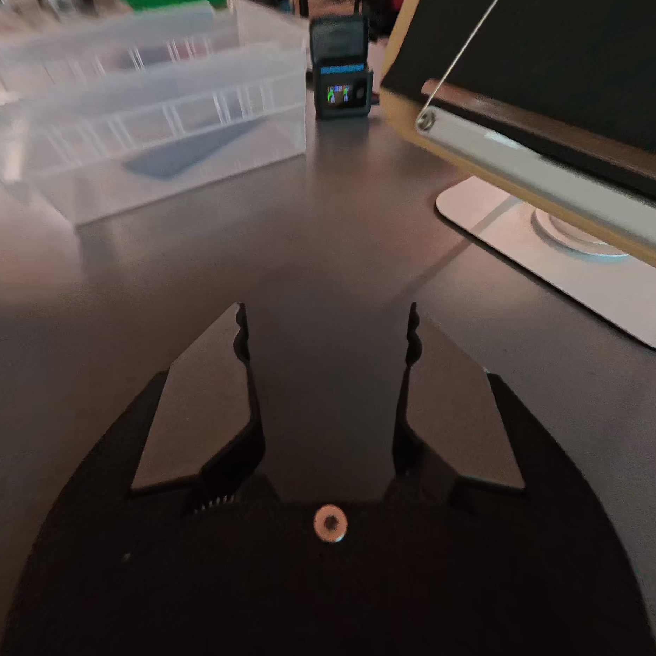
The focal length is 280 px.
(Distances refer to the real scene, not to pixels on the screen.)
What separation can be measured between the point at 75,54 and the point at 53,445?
0.438m

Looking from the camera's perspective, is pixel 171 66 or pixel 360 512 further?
pixel 171 66

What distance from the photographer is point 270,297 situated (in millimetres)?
227

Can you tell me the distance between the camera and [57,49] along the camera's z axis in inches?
12.63

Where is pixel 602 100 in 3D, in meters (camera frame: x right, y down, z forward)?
(0.132, -0.110, 0.137)

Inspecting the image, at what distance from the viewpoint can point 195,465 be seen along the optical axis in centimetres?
6.2

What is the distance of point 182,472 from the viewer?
0.061m

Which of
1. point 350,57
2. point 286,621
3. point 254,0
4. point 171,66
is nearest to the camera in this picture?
point 286,621

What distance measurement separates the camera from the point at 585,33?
0.137 meters

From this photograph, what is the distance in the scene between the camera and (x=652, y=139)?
0.419 ft

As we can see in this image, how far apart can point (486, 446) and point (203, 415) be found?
71 millimetres

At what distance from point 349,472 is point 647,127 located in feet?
0.716

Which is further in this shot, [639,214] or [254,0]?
[254,0]

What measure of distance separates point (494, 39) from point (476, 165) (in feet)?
0.222

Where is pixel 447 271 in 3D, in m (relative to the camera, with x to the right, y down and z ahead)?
(0.099, -0.047, 0.234)

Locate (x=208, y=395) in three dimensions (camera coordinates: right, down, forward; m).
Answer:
(-0.034, 0.019, 0.080)

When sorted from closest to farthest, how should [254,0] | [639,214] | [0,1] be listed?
1. [639,214]
2. [0,1]
3. [254,0]

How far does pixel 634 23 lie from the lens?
12.6 cm

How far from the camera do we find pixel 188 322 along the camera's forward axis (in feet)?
0.710

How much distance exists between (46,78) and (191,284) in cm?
34.0

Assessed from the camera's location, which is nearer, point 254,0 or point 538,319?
point 538,319

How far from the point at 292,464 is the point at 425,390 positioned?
0.354 ft

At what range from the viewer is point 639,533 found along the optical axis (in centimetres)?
13.5
